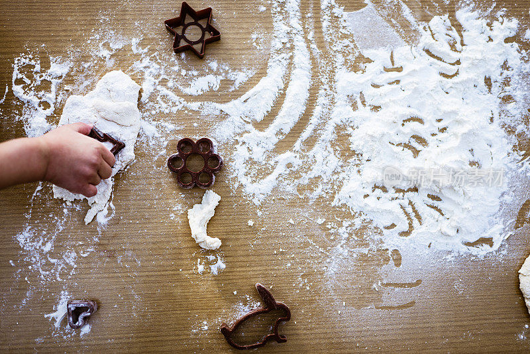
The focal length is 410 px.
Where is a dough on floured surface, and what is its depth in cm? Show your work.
Location: (110, 122)
Endpoints: (87, 223), (116, 70)
Size in pixels = √((116 − 87)² + (223 − 70)²) = 156 px
Physical size ≈ 15.5 cm
Depth = focal length × physical size ÷ size in pixels = 410 × 15.5 ÷ 156 = 40.7 cm
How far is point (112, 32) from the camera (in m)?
0.421
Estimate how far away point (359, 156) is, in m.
0.423
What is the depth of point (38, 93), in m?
0.412
